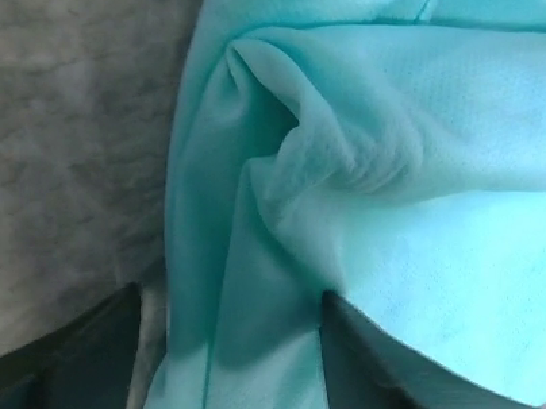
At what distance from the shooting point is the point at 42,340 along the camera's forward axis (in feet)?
0.326

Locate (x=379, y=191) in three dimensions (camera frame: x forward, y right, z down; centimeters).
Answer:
(11.3, 2.2, -0.3)

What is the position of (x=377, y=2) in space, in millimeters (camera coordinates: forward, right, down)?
(120, 23, -44)

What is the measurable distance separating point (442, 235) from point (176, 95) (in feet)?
0.283

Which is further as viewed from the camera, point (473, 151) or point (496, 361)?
point (496, 361)

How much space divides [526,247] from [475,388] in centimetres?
11.4

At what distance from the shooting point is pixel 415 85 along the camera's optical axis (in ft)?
0.363

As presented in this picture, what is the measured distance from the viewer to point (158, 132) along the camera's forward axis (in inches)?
5.16

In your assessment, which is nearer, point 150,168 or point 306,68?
point 306,68

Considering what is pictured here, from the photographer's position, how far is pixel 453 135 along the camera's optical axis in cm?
11.2

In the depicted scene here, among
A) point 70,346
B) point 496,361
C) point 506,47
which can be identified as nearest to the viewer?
point 70,346

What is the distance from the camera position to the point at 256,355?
14.0cm

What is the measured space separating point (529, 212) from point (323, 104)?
0.104 meters

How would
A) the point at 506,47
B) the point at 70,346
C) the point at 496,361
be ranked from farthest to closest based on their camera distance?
the point at 496,361 → the point at 506,47 → the point at 70,346

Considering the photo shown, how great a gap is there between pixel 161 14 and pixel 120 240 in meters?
0.058

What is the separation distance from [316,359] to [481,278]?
6.4 centimetres

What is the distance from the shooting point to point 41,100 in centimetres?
11.4

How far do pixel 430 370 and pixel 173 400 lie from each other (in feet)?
0.282

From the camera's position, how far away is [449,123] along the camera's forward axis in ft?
0.367

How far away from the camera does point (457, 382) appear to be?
0.277ft

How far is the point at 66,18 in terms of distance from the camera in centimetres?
10.9

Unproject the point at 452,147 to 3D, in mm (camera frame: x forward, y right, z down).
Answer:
(111, 37, -12)

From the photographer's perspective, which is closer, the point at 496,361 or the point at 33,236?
the point at 33,236
